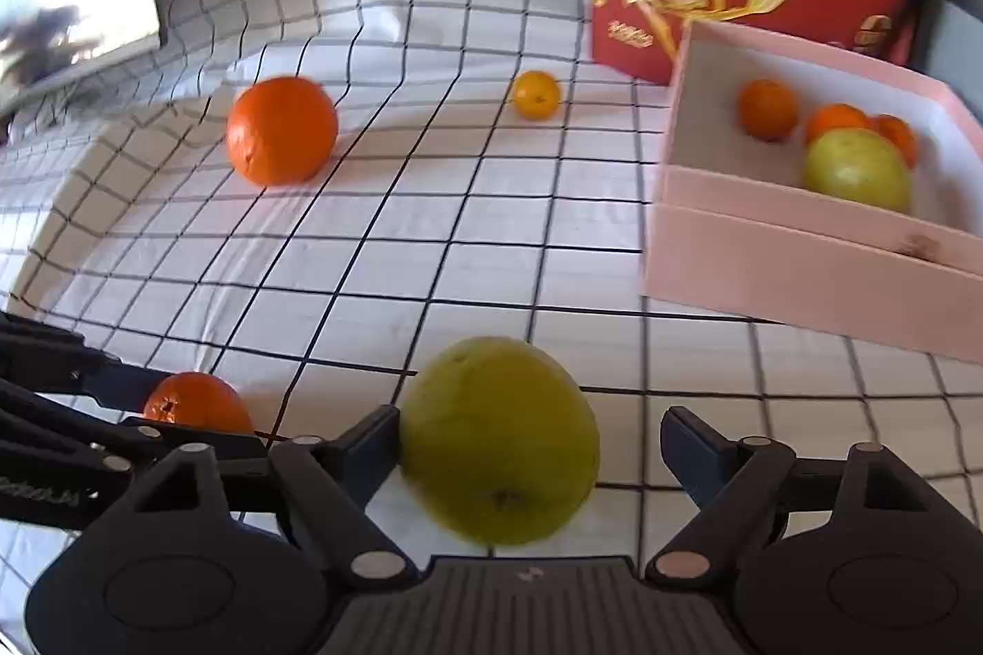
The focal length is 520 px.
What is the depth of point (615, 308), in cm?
22.1
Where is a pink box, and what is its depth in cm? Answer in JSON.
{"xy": [835, 276], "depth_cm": 18.1}
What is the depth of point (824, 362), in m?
0.194
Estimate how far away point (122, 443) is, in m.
0.102
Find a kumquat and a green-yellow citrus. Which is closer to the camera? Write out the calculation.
Kumquat: pixel (536, 96), depth: about 32.2 cm
Green-yellow citrus: pixel (500, 440), depth: about 9.8 cm
Comparison: 9.8 < 32.2
Closer: green-yellow citrus
